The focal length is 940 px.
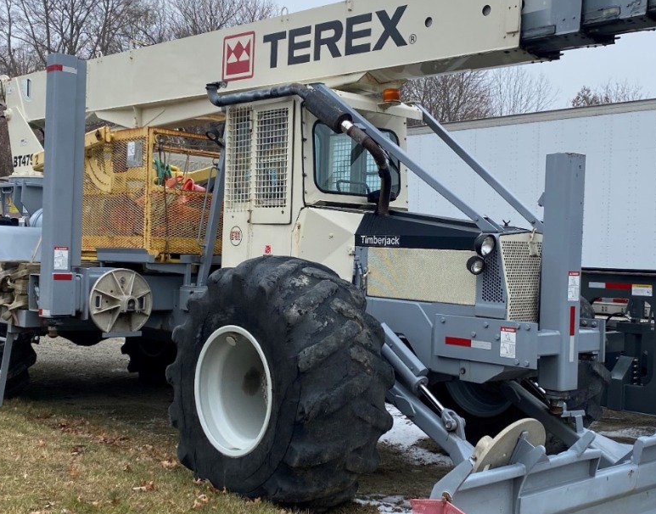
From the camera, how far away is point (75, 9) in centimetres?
3299

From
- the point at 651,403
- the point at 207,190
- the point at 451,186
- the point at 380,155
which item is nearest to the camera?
the point at 380,155

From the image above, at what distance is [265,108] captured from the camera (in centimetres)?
665

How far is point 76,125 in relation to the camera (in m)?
7.50

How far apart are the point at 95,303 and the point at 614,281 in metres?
5.45

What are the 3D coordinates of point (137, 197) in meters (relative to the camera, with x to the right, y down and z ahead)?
(-1.53, -0.48, 7.65)

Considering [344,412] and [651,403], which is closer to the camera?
[344,412]

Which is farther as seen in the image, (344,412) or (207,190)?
(207,190)

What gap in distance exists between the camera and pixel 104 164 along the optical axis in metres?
8.10

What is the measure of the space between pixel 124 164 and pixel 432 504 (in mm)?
4534

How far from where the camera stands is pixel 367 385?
5081 millimetres

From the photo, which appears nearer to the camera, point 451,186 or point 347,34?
point 347,34

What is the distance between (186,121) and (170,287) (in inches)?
53.1

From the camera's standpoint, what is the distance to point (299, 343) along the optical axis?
16.8 feet

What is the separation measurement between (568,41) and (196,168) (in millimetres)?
3781

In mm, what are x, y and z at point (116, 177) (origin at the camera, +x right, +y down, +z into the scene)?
(-1752, -662, 7912)

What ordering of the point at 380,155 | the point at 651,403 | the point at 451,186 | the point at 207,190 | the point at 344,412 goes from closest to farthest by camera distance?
the point at 344,412
the point at 380,155
the point at 207,190
the point at 651,403
the point at 451,186

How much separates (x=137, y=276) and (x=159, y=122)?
1299mm

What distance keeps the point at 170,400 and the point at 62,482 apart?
12.7 feet

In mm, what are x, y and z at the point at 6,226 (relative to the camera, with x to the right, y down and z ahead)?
(-2919, -278, 8726)

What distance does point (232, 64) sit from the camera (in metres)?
7.07

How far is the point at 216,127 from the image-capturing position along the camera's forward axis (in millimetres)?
7638

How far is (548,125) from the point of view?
11.6 m
